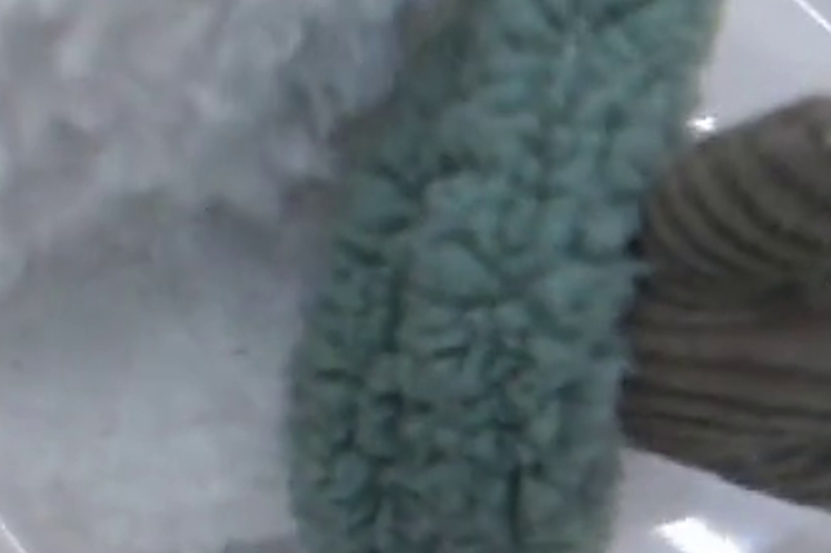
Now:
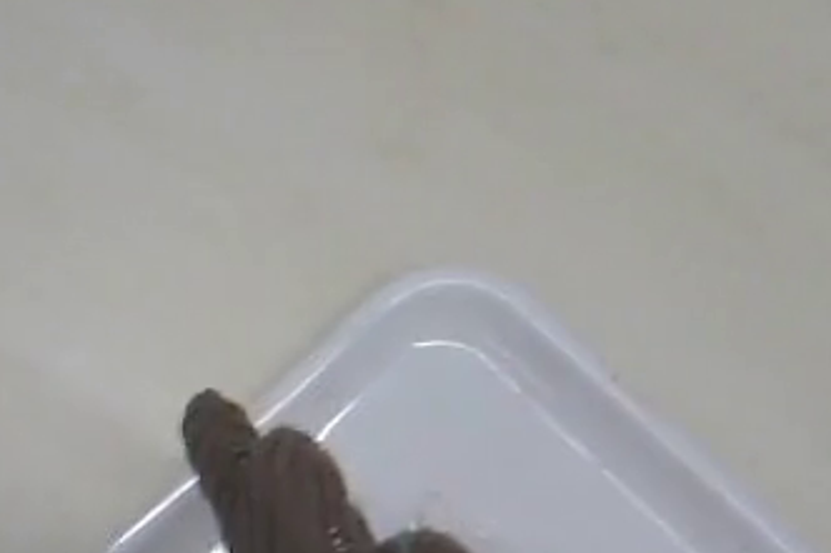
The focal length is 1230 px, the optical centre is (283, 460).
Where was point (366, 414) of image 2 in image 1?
out of view
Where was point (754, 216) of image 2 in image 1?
out of view
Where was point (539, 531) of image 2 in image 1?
out of view
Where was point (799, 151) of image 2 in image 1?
out of view
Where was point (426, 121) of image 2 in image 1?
out of view
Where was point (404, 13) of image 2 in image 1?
out of view
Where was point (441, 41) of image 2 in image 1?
out of view
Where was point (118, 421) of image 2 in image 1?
out of view
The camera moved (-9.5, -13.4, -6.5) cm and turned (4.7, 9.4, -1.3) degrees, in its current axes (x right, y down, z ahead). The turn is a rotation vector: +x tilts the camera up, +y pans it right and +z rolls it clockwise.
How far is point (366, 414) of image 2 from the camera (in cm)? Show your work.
Same point in image 1: out of view, so can't triangulate
Estimated depth ~ 33.9 cm
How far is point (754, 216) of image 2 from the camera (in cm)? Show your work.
Same point in image 1: out of view, so can't triangulate
Estimated depth ~ 34.6 cm
